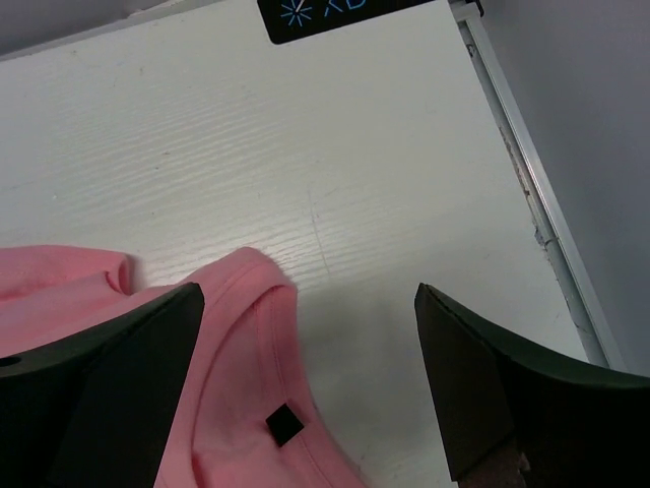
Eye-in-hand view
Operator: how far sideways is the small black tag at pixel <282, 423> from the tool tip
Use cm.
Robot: 1.6 cm to the left
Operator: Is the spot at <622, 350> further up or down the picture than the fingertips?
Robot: down
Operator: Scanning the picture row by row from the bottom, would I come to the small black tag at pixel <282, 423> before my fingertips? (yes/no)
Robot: yes
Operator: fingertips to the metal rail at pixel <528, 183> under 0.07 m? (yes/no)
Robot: no
